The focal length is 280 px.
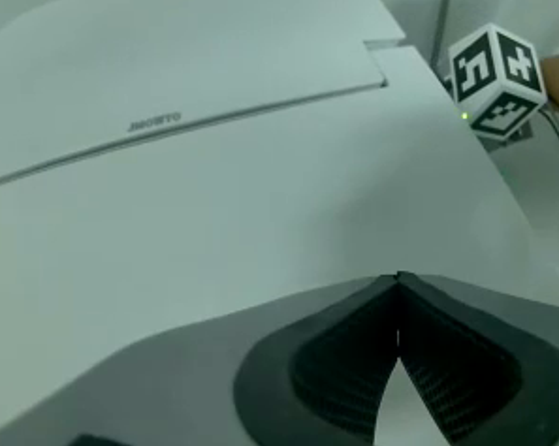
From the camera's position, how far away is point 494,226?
15.1 cm

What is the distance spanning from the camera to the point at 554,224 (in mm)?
346

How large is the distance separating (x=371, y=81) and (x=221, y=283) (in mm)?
164

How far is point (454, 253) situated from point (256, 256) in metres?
0.11

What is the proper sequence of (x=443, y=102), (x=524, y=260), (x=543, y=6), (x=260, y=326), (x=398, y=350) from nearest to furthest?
(x=260, y=326)
(x=398, y=350)
(x=524, y=260)
(x=443, y=102)
(x=543, y=6)

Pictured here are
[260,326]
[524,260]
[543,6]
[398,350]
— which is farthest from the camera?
[543,6]

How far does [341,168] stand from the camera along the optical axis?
168 mm

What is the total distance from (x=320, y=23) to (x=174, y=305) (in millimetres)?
224

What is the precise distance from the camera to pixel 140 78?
188 mm

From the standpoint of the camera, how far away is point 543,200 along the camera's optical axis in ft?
1.19

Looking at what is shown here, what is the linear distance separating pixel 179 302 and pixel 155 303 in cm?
1.3

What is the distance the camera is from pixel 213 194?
16.6 centimetres

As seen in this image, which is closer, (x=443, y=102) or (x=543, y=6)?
(x=443, y=102)

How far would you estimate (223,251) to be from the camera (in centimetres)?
15.9

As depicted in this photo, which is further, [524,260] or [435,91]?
[435,91]

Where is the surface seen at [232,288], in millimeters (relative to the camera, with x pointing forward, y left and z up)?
(154, 24, -33)

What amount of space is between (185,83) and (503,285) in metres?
0.24

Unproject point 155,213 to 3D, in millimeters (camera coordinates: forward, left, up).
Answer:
(165, 68, 3)

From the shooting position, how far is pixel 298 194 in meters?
0.17

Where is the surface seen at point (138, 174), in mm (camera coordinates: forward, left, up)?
(171, 83, 24)

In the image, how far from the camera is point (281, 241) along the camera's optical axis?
159 mm

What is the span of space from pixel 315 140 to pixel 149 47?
0.15m

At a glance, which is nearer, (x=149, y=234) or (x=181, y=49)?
(x=149, y=234)
